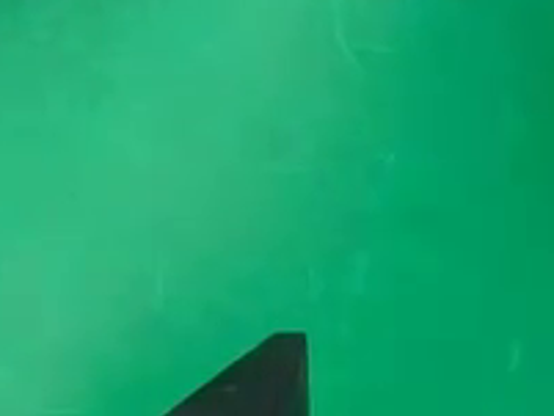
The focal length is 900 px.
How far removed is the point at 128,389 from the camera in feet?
0.968

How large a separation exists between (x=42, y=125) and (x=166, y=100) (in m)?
0.042

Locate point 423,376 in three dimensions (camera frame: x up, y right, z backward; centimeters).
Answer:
(-5.9, 5.2, -31.1)

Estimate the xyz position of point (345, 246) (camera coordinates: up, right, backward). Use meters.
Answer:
(-0.014, 0.025, -0.315)

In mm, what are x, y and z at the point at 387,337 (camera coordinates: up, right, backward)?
(-46, 39, -312)

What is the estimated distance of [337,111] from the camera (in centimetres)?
32.4

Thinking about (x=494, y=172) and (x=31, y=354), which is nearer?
(x=31, y=354)

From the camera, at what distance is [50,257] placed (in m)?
0.299

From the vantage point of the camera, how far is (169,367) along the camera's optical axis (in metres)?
0.298

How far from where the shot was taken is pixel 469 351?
1.033 feet

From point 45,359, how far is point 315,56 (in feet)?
0.461

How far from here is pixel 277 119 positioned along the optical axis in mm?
320

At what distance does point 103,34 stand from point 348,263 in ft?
0.382

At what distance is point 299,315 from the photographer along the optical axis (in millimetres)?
308

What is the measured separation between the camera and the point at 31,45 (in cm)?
31.2

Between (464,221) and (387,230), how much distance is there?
0.098 ft

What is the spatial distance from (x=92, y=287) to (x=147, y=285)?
0.70 inches

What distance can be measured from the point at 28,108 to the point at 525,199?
7.07 inches

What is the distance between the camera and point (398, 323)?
31.3 cm
